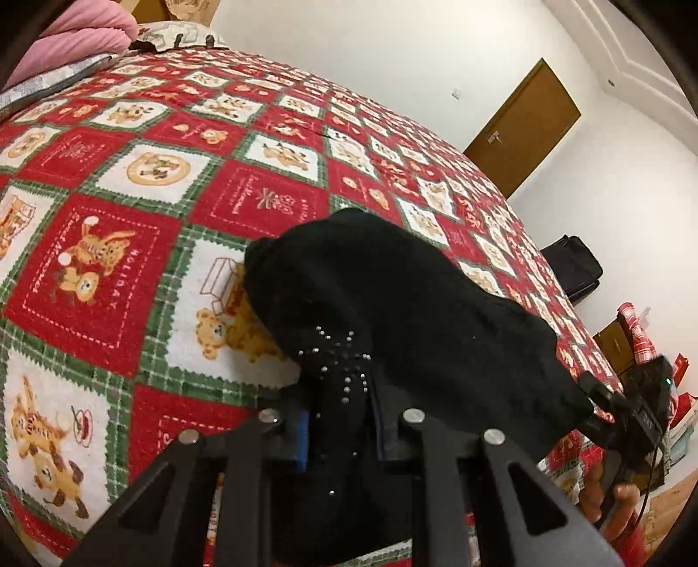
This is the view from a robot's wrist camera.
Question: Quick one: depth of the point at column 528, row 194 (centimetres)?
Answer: 231.1 cm

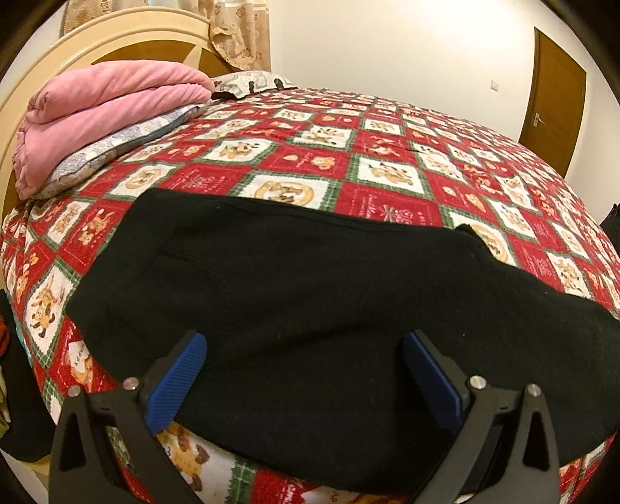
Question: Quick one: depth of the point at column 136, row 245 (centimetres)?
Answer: 13.2 cm

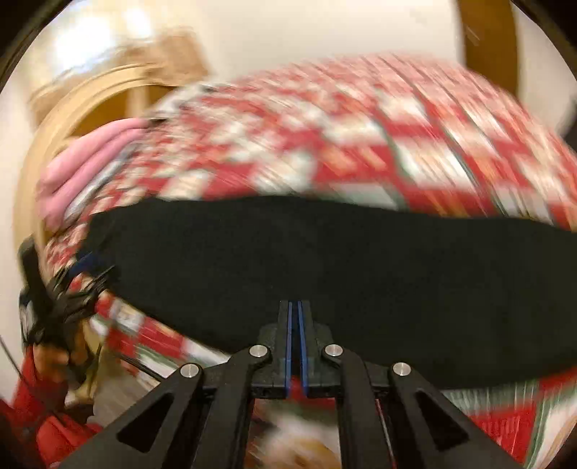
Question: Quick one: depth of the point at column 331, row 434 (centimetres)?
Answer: 10.3 cm

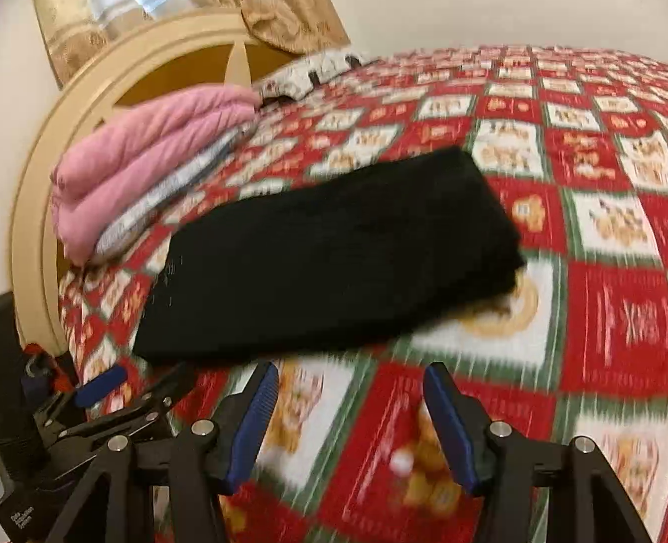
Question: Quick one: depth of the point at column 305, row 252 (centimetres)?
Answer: 20.1 cm

